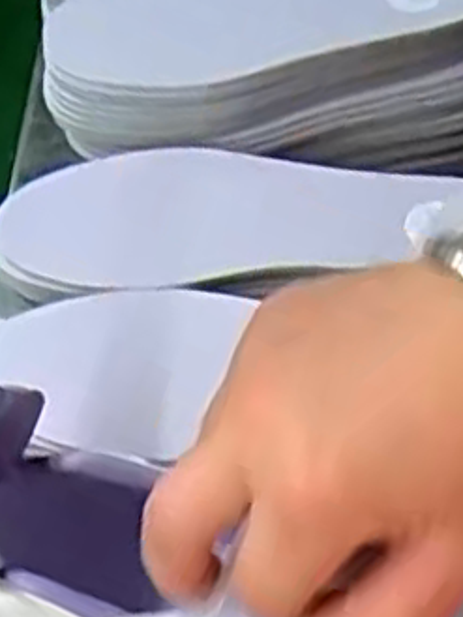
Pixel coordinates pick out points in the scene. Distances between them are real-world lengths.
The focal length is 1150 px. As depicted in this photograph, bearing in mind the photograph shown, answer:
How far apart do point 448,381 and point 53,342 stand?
0.268 metres

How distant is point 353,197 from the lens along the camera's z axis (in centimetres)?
54.0

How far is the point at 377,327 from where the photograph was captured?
259mm

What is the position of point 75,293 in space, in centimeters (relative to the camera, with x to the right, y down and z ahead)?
(-7.0, -0.7, 51.6)

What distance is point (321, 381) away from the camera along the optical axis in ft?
0.835

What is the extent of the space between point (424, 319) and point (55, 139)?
0.384 meters

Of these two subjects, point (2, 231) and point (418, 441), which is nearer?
point (418, 441)

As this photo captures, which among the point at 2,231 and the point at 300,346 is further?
the point at 2,231

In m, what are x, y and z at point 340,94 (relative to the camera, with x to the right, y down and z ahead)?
(0.052, -0.104, 0.562)

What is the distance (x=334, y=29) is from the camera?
55.2 centimetres

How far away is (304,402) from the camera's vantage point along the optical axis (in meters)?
0.253

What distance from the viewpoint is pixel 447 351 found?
253 mm

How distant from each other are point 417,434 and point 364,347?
0.072ft

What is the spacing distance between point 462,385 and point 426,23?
0.335 meters

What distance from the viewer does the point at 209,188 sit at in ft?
1.792

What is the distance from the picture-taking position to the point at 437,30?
54.6cm

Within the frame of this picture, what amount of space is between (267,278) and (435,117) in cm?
14.0

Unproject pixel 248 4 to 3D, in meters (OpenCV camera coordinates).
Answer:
(0.008, -0.150, 0.568)

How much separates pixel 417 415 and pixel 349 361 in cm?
1.9

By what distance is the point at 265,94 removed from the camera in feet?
1.811
